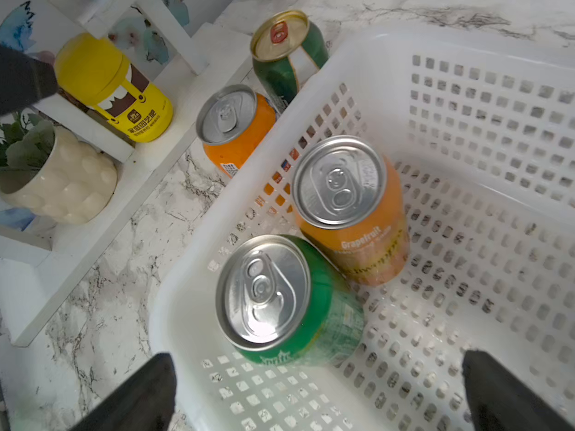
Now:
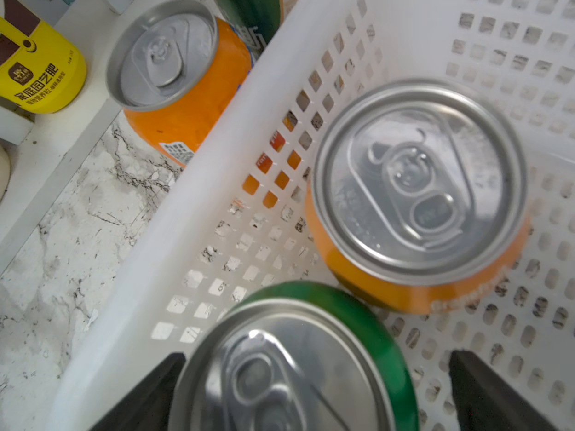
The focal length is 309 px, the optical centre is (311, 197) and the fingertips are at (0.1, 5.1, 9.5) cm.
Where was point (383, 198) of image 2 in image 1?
[323, 191]
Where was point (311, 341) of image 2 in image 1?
[282, 255]
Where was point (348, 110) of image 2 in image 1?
[312, 150]
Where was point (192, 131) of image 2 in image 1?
[239, 157]
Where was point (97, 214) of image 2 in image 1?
[171, 213]
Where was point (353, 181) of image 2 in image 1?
[310, 183]
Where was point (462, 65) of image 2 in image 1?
[417, 121]
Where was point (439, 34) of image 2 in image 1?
[398, 102]
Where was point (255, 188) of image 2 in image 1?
[271, 191]
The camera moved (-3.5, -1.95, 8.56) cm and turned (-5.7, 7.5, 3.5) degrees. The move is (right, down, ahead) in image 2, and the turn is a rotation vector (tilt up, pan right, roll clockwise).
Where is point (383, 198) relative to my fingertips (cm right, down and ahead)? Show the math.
Match in image 1: (323, 191)
Lens distortion: small
With the camera's turn undone = (323, 191) rotated by (5.7, -7.5, -3.5) degrees = (281, 160)
Disparity in x = 281 - 383 = -102 px
Pixels from centre = 281 - 311 = -30 px
Depth = (focal length × move right - pixels from centre × move ahead) / disparity = (309 × (-3.5) - (-30) × 8.56) / (-102) = (-1081.5 - (-256.8)) / (-102) = -824.7 / (-102) = 8.1 cm
Right of the camera = (x - centre x) × depth / focal length = (383 - 311) × 8.1 / 309 = 1.9 cm
Down from the camera = (y - centre y) × depth / focal length = (198 - 197) × 8.1 / 309 = 0.0 cm
Offset = (right, down, depth) - fingertips = (1.9, 0.0, 8.1) - (0.1, 5.1, 9.5) = (1.8, -5.1, -1.4) cm
Is that point where the fingertips would close? no
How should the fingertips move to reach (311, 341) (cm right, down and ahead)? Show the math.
Match in image 1: (282, 255)
Lens distortion: small
With the camera's turn undone = (282, 255) rotated by (5.7, -7.5, -3.5) degrees = (244, 227)
Disparity in y = 227 - 341 = -114 px
Pixels from centre = 227 - 197 = 30 px
Depth = (focal length × move down - pixels from centre × move ahead) / disparity = (309 × (-1.95) - 30 × 8.56) / (-114) = (-602.55 - 256.8) / (-114) = -859.35 / (-114) = 7.5 cm
Right of the camera ≈ 0.0 cm
Down from the camera ≈ 3.3 cm
Offset = (right, down, depth) - fingertips = (0.0, 3.3, 7.5) - (0.1, 5.1, 9.5) = (-0.1, -1.8, -2.0) cm
Is that point where the fingertips would close? no
